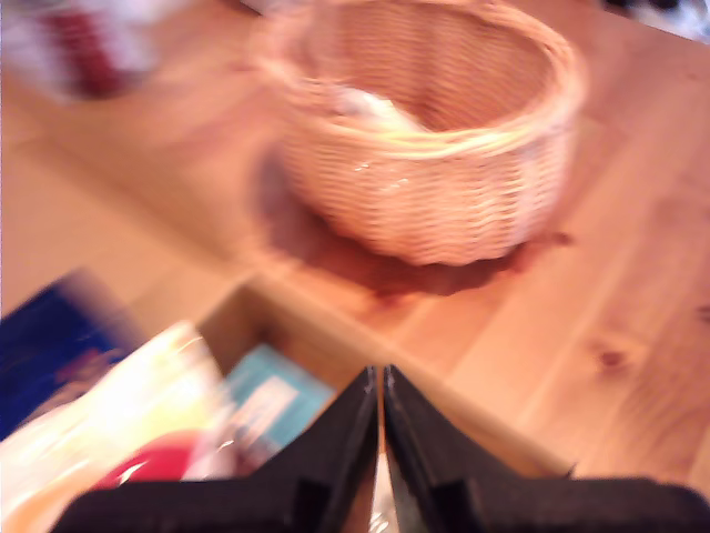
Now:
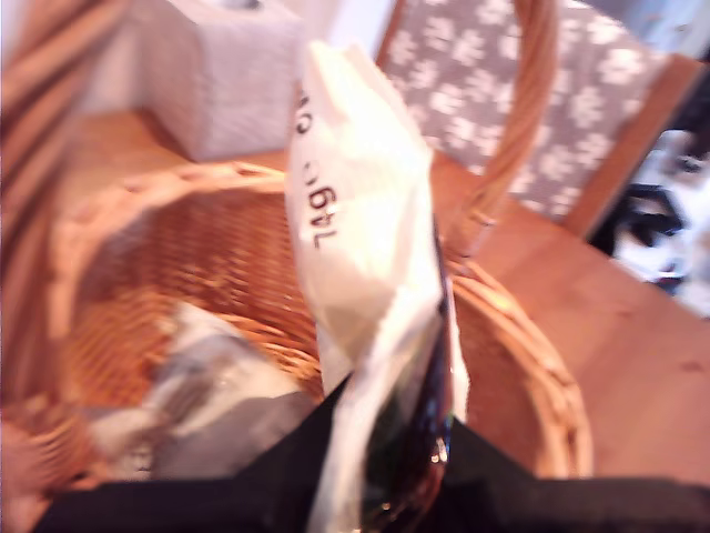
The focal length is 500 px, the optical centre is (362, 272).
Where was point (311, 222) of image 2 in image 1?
out of view
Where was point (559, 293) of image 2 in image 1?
[580, 46]
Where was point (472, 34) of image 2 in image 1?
out of view
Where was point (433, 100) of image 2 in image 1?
out of view
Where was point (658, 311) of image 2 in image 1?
[661, 42]
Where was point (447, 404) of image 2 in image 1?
moved
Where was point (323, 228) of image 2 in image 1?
out of view
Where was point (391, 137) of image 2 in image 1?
out of view
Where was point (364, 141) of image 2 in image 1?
out of view
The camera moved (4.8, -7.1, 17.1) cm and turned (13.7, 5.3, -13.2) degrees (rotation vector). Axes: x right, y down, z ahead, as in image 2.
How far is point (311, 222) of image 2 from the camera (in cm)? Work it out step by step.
Match in image 1: out of view, so can't triangulate
Depth by eye ≈ 10.1 cm
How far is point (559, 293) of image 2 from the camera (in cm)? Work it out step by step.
Match in image 1: (580, 46)
Lens distortion: small
With the camera's turn undone = (580, 46) rotated by (-13.7, -5.3, 13.2) degrees = (544, 227)
Parallax in y = 227 - 293 = -66 px
Pixels from centre = 227 - 272 = -45 px
Depth = (focal length · move down - pixels from centre · move ahead) / parallax = (500 · (-7.1) - (-45) · 17.1) / (-66) = (-3550 - (-769.5)) / (-66) = -2780.5 / (-66) = 42.1 cm
